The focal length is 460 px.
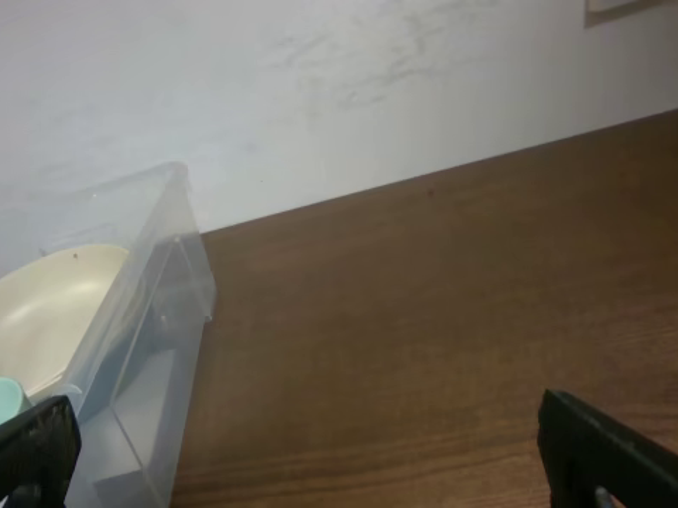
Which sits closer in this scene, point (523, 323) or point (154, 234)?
point (154, 234)

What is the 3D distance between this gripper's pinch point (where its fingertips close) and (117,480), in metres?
0.187

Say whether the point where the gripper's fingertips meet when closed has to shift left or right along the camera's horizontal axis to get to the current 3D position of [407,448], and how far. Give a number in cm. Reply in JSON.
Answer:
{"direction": "right", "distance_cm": 4.9}

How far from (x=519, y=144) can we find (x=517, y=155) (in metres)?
0.019

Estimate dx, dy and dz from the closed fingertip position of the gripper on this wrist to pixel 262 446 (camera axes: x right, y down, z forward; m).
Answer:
(-0.042, 0.094, 0.206)

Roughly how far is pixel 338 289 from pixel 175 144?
301mm

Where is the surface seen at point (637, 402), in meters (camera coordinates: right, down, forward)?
(0.168, 0.084, 0.274)

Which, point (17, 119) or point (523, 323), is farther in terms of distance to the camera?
point (17, 119)

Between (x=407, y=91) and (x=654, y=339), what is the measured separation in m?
0.378

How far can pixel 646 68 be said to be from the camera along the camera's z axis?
0.580m

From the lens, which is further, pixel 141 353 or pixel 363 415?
pixel 363 415

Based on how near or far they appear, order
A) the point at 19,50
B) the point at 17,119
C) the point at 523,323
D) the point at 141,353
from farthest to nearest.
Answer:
the point at 17,119, the point at 19,50, the point at 523,323, the point at 141,353

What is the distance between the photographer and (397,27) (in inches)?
20.83

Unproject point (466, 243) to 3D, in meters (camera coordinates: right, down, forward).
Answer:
(0.122, -0.010, 0.456)

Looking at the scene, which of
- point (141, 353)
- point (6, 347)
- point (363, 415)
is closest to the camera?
point (141, 353)

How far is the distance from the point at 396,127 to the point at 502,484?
1.440 ft

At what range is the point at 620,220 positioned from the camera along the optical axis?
430 millimetres

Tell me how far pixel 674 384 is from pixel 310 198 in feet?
1.446

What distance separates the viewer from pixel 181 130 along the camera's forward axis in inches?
22.06

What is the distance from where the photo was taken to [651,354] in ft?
0.982

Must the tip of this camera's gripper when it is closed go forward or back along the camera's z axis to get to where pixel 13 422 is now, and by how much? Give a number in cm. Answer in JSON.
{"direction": "back", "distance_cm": 2.1}

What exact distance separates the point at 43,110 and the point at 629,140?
70.5cm

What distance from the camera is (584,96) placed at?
59.0 cm

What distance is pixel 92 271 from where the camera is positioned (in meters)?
0.442

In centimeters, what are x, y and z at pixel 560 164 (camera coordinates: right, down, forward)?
(25.4, -10.4, 55.2)

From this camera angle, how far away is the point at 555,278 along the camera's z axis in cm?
38.1

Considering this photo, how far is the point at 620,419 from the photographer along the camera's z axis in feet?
0.875
